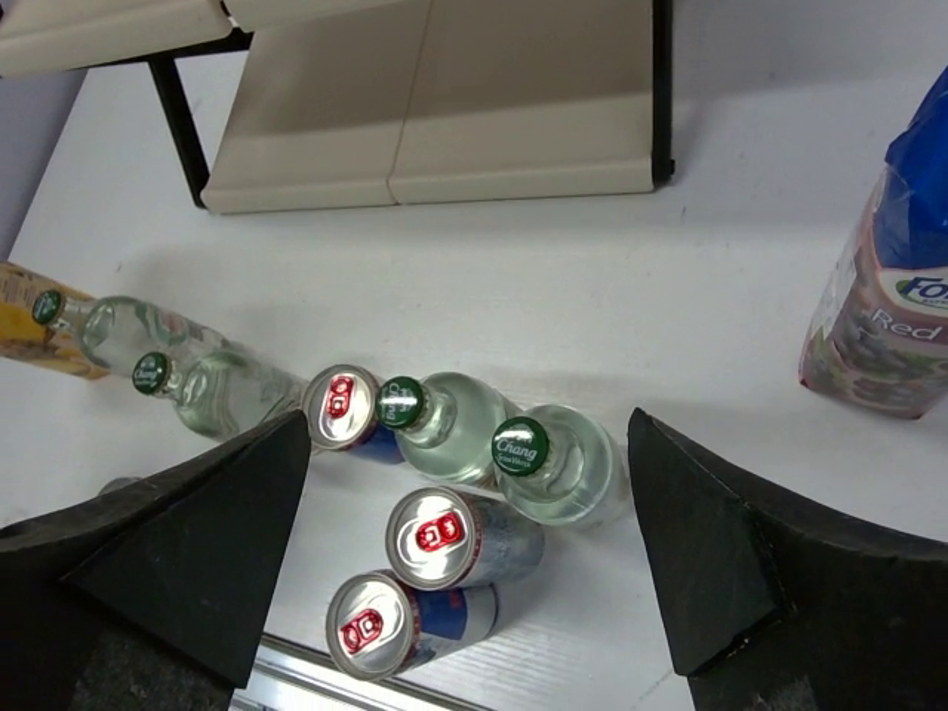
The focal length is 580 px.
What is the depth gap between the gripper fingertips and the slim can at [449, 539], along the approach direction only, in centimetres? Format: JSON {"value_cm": 3.3}
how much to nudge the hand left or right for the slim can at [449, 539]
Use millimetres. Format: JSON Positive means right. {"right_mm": -13}
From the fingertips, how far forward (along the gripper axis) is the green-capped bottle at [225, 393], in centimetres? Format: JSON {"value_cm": 14.2}
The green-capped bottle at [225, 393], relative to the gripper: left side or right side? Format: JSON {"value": "left"}
